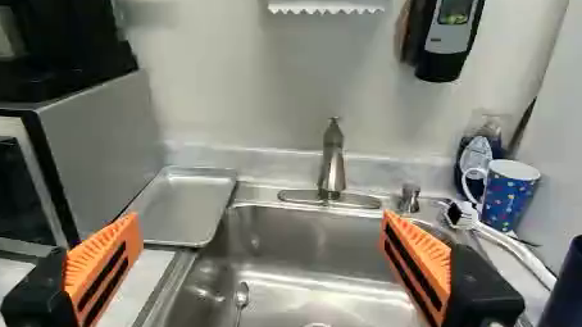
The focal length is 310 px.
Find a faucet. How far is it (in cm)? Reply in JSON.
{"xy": [332, 168], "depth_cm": 54.1}
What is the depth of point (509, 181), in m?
0.613
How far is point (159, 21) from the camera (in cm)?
77.3
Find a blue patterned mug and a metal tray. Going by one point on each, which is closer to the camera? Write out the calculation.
Blue patterned mug: at (512, 181), depth ≈ 61.0 cm
Metal tray: at (182, 207), depth ≈ 76.1 cm
Compare the depths: 61.0 < 76.1
Closer to the camera: blue patterned mug
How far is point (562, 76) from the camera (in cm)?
57.9
